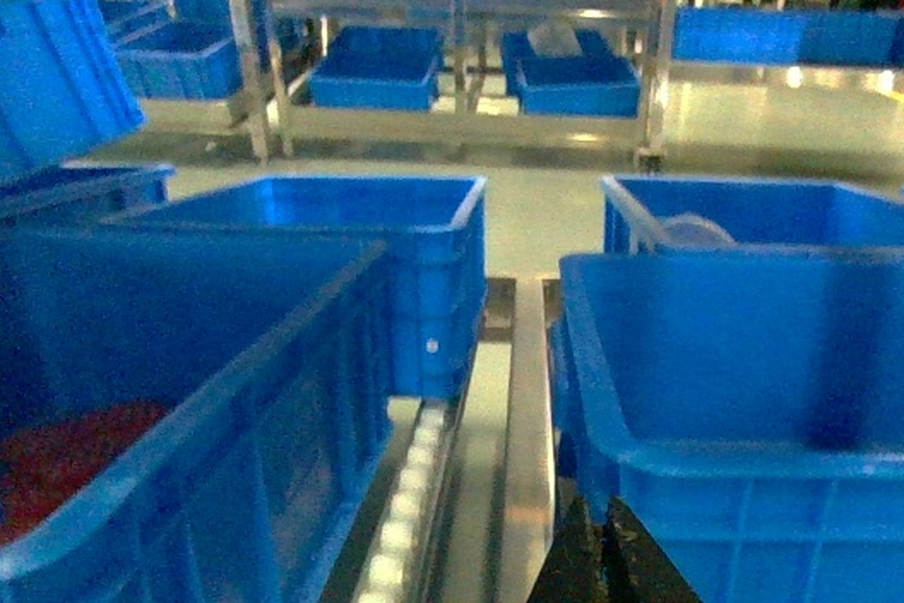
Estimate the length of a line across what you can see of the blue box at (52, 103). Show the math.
Real size ≈ 17.8 cm
Edges: (43, 1), (58, 163)
Apparent size = √((58 - 43)² + (163 - 1)²) = 163 px
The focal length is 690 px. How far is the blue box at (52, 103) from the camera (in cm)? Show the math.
Depth = focal length · real size / apparent size = 690 · 17.8 / 163 = 75.3 cm
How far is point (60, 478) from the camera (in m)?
0.452
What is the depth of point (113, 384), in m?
0.591
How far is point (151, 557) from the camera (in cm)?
22.2
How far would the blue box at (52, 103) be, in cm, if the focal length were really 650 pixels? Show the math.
Depth = focal length · real size / apparent size = 650 · 17.8 / 163 = 71.0 cm
